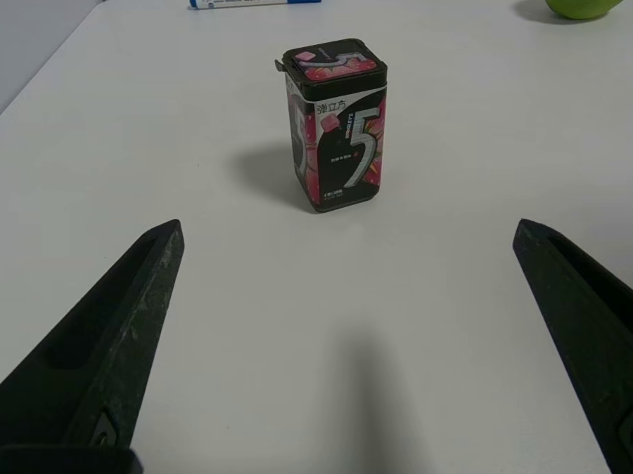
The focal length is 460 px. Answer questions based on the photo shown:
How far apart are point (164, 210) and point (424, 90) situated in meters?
0.217

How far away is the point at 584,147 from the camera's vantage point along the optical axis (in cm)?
29.5

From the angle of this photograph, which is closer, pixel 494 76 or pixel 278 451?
pixel 278 451

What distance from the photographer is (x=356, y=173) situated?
0.251 m

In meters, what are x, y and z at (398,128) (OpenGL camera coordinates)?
(0.058, 0.076, -0.321)

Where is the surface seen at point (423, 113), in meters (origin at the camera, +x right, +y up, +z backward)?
(0.078, 0.090, -0.332)

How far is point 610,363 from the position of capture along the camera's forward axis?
0.271ft

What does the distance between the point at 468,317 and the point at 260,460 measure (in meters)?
0.111

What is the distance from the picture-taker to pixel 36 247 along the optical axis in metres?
0.259

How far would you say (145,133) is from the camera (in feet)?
1.100

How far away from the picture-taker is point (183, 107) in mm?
359

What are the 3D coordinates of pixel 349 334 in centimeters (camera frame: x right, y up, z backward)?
(1.5, -4.5, -20.9)

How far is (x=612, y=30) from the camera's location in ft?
1.346

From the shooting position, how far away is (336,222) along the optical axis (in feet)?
0.850

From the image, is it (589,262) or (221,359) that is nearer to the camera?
(589,262)

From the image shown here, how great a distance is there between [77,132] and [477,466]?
0.342 m

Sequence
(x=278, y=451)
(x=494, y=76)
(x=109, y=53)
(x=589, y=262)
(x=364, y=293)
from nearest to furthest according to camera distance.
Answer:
(x=589, y=262)
(x=278, y=451)
(x=364, y=293)
(x=494, y=76)
(x=109, y=53)

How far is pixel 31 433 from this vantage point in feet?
0.201

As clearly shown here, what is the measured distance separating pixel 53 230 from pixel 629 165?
0.353 metres

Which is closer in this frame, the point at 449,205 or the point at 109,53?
the point at 449,205

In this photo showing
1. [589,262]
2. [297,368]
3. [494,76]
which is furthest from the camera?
[494,76]

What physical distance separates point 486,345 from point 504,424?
1.35 inches
